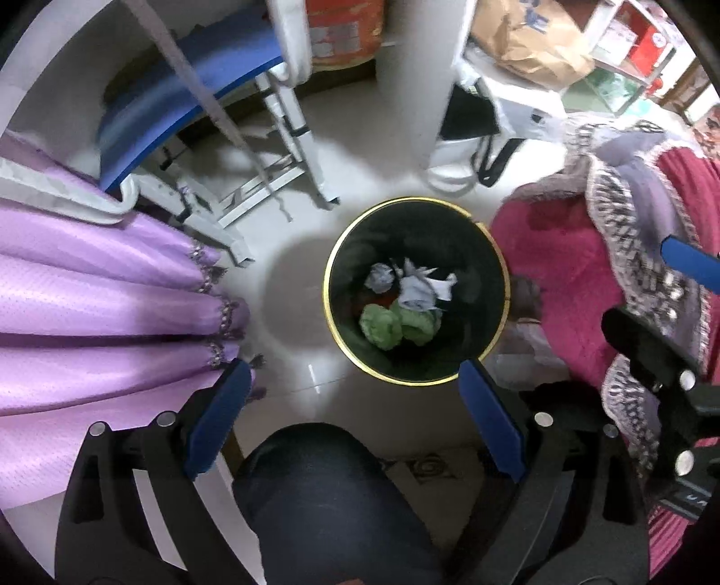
In the real scene, point x=371, y=447 and point x=383, y=413 are separated by 8.8 centimetres, point to point.
Looking through the camera, point x=472, y=449 is about 48.3 centimetres away.
Measured in 3D, the distance from point x=290, y=245 to point x=472, y=449 is 61.4 centimetres.
The z-distance from the camera to point x=290, y=245 is 61.2 centimetres.
For point x=371, y=447 versus point x=525, y=309, closer to the camera is point x=525, y=309.
